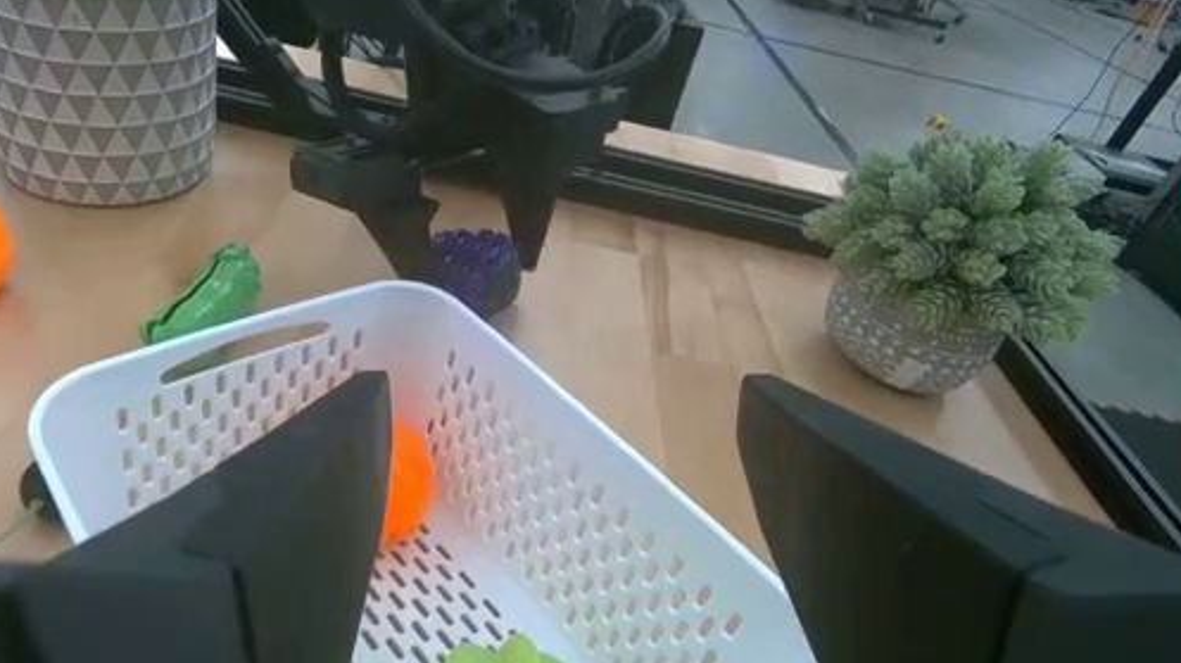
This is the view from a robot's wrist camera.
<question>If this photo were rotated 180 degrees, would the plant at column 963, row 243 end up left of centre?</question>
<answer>yes</answer>
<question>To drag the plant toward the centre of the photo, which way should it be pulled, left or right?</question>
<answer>left</answer>
